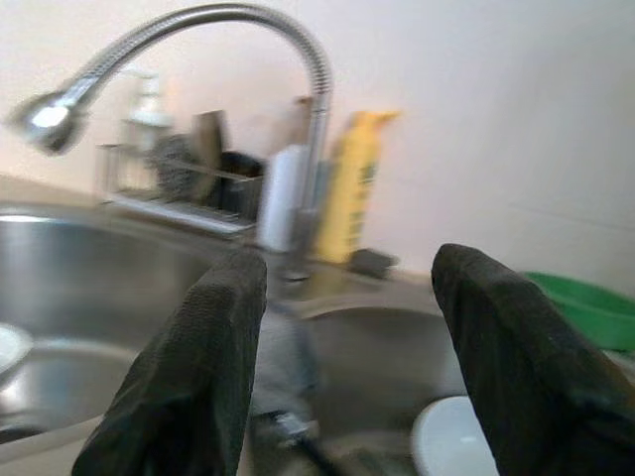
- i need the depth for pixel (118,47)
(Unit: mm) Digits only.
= 322
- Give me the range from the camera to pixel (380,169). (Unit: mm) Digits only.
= 500
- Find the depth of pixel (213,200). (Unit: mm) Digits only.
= 481
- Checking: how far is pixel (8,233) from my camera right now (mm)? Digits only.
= 434
